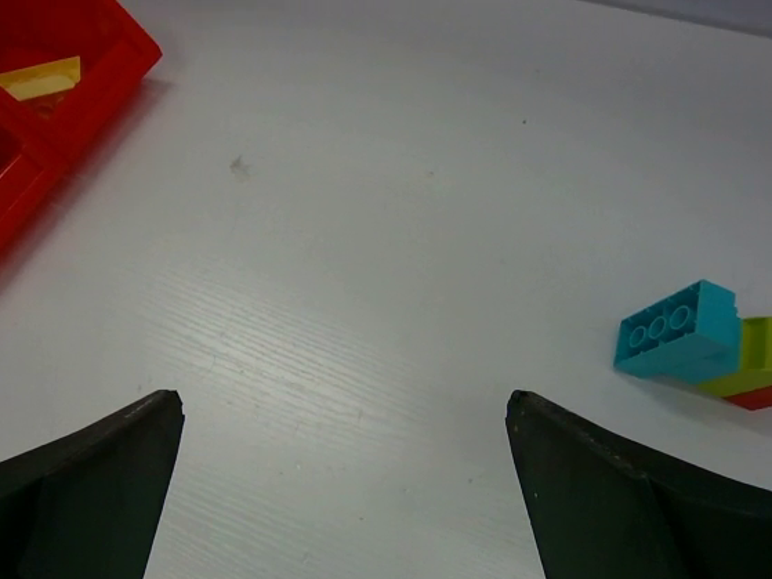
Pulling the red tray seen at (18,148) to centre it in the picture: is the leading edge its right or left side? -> right
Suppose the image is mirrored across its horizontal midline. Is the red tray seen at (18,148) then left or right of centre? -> left
